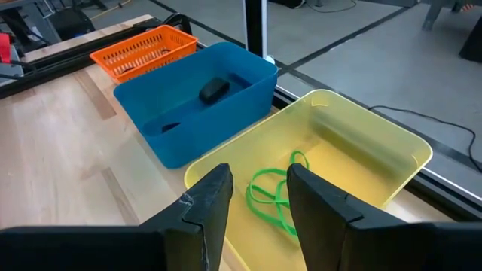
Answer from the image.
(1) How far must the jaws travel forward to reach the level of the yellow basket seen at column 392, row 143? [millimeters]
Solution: About 119 mm.
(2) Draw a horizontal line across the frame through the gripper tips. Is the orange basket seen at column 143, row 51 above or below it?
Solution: Above.
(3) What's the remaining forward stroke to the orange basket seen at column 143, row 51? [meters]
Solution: About 0.390 m.
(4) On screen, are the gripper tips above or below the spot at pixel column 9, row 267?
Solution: Above.
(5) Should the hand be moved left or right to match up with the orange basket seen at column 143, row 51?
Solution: Left.
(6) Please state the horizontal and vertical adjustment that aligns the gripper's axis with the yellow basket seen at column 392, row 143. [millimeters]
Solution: Right by 135 mm, down by 36 mm.
